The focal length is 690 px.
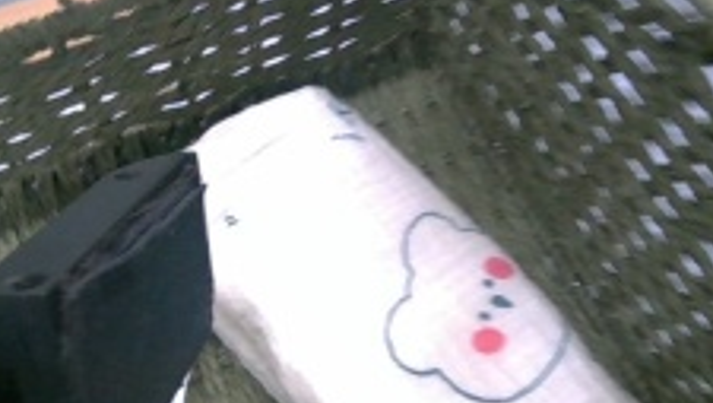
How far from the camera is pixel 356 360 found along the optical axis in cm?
18.1

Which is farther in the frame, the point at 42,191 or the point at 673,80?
the point at 42,191

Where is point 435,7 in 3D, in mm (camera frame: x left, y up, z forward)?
(-27, 65, 230)

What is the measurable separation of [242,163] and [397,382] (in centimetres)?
7.9

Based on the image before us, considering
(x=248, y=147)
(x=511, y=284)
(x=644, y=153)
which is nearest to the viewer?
(x=644, y=153)

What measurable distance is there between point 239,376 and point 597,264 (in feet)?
0.36

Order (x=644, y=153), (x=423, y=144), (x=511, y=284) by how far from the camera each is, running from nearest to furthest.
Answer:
(x=644, y=153) → (x=511, y=284) → (x=423, y=144)

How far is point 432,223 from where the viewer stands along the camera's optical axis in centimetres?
20.0

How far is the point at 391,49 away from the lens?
0.25 meters

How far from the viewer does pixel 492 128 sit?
0.23 metres

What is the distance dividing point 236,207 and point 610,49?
11.1 cm

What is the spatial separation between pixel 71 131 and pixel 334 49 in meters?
0.09

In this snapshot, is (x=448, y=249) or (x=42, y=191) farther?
(x=42, y=191)

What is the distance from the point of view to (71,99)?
210 millimetres

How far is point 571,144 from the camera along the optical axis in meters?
0.18

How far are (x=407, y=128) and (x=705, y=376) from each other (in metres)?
0.12

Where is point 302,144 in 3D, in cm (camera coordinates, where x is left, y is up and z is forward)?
(1.6, 1.7, 20.9)

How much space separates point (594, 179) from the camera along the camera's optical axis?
180 mm

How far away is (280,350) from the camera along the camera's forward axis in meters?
0.18

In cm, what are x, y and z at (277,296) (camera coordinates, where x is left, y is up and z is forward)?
(2.1, -2.6, 19.0)

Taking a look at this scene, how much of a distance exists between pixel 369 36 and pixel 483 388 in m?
0.13

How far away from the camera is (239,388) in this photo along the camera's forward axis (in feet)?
0.67

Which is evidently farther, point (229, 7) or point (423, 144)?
point (423, 144)
